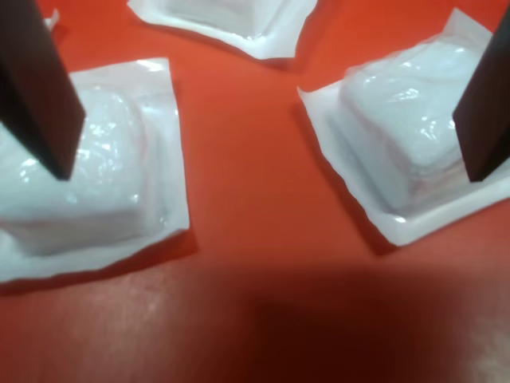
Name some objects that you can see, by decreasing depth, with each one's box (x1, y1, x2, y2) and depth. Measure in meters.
- white sealed plastic package: [128, 0, 317, 59], 0.214 m
- white sealed plastic package: [0, 59, 189, 281], 0.158 m
- white sealed plastic package: [300, 10, 510, 246], 0.156 m

